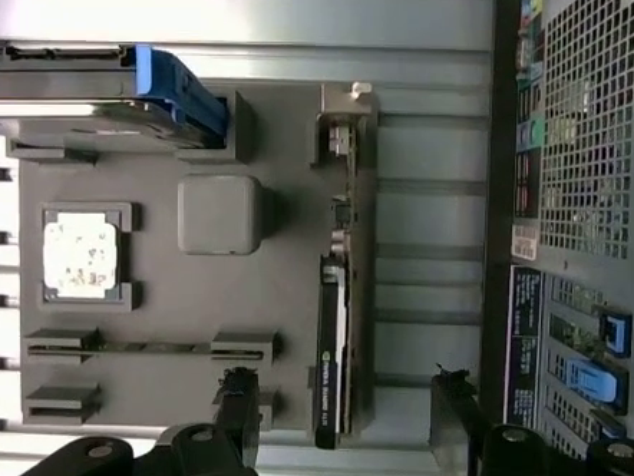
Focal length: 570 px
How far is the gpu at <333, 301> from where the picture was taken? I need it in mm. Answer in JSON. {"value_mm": 264}
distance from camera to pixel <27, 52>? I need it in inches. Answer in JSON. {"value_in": 7.5}
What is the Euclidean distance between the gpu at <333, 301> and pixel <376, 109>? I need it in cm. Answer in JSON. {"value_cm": 13.1}
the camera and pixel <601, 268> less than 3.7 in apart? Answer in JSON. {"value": false}
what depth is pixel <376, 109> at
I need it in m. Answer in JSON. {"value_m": 0.336}
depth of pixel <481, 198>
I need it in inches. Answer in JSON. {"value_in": 13.3}
